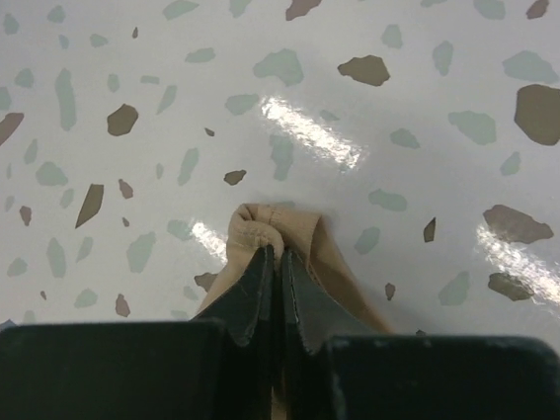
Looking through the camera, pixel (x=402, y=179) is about 14 centimeters away.
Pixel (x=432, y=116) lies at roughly 14 centimeters from the camera.
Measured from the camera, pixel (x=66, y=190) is 20 centimeters away.
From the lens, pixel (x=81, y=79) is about 20 centimeters away.
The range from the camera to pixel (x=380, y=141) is 15 centimeters.
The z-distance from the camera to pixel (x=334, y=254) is 15 centimeters.
